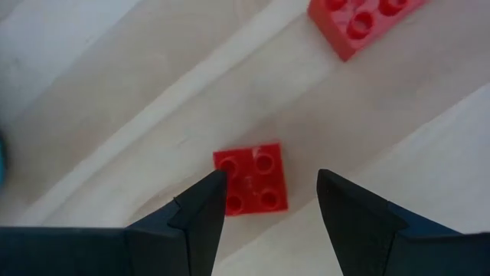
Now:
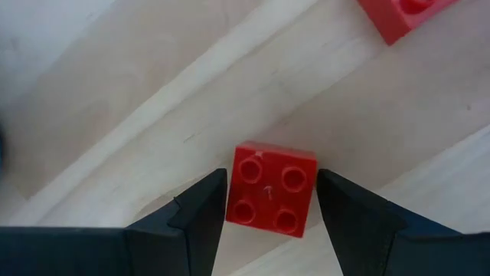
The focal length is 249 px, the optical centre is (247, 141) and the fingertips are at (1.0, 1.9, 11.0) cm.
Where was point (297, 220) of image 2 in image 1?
[277, 196]
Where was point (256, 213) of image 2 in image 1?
[244, 201]
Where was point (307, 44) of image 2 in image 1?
[278, 61]
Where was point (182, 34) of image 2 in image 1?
[173, 53]
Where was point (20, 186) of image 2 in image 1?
[22, 194]
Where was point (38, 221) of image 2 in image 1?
[41, 223]
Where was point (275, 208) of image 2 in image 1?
[257, 192]
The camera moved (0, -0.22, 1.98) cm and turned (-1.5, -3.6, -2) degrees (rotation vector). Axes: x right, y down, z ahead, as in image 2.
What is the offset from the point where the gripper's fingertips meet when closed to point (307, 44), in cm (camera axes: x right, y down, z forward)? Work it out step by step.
Match in image 1: (278, 61)
Lens distortion: small
With the camera's turn undone = (278, 61) rotated by (1.5, 3.6, 2) degrees = (297, 54)
Shift in x = 297 - 307 = -10 px
Pixels from centre = 297 - 247 = 50 px
Depth = (focal length · move right - pixels from centre · move ahead) / shift = (249 · 0 - 50 · 1.98) / (-10) = (0 - 99) / (-10) = -99 / (-10) = 9.9 cm
Right of the camera = (x - centre x) · depth / focal length = (307 - 247) · 9.9 / 249 = 2.4 cm
Down from the camera = (y - centre y) · depth / focal length = (44 - 141) · 9.9 / 249 = -3.9 cm
From the fingertips = (right, down, depth) - fingertips = (2.4, -3.9, 9.9) - (1.0, 1.9, 11.0) = (1.4, -5.8, -1.1) cm
Between the fingers? no
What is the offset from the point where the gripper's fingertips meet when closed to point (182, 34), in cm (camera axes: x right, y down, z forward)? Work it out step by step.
Match in image 1: (173, 53)
Lens distortion: small
With the camera's turn undone = (173, 53) rotated by (1.5, 3.6, 2) degrees = (192, 45)
Shift in y = 45 - 34 = 11 px
Pixels from centre = 45 - 141 = -96 px
Depth = (focal length · move down - pixels from centre · move ahead) / shift = (249 · (-0.22) - (-96) · 1.98) / 11 = (-54.78 - (-190.08)) / 11 = 135.3 / 11 = 12.3 cm
Right of the camera = (x - centre x) · depth / focal length = (182 - 247) · 12.3 / 249 = -3.2 cm
Down from the camera = (y - centre y) · depth / focal length = (34 - 141) · 12.3 / 249 = -5.3 cm
From the fingertips = (right, down, depth) - fingertips = (-3.2, -5.3, 12.3) - (1.0, 1.9, 11.0) = (-4.2, -7.2, 1.3) cm
Between the fingers? no
